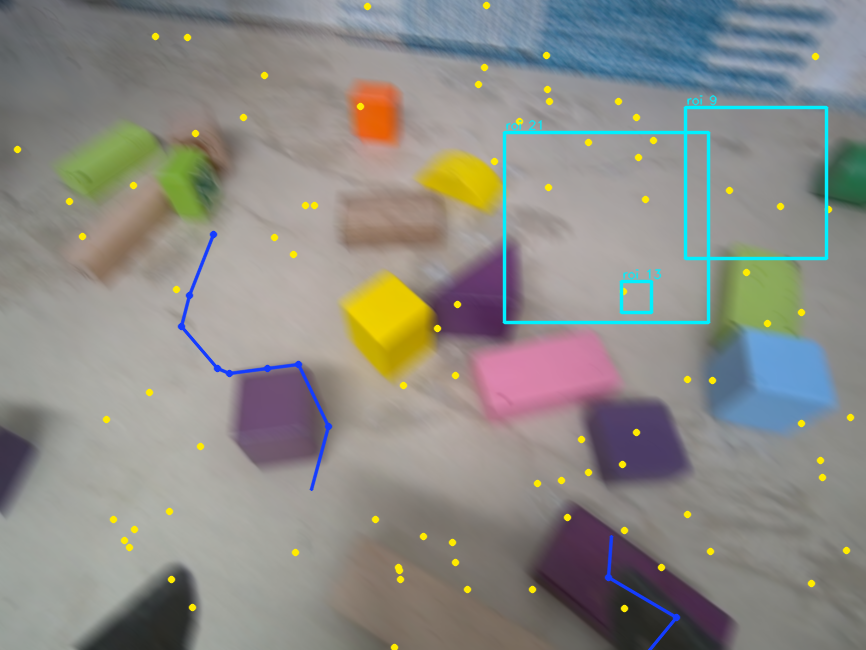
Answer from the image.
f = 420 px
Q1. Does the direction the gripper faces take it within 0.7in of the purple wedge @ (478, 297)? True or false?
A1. False.

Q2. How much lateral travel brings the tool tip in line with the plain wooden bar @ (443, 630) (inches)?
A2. To line the gripper up with the plain wooden bar @ (443, 630), it needs to move 0.5in to the right.

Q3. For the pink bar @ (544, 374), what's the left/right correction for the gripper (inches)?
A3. Laterally, the pink bar @ (544, 374) lies away from the gripper tips by 2.5in to the right.

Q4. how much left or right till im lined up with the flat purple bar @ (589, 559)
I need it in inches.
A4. Relative to the jaws, the side-to-side position of the flat purple bar @ (589, 559) is 2.6in to the right.

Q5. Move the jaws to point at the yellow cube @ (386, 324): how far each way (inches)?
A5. Lining the jaws up with the yellow cube @ (386, 324) requires a translation of 0.4in to the left and 0.6in up.

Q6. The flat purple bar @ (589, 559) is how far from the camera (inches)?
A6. The distance between the lens and the flat purple bar @ (589, 559) is 6.0in.

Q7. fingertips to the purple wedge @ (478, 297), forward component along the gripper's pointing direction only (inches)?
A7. Counting only the direction the gripper points, the purple wedge @ (478, 297) is ahead of the jaw tips by 4.9in.

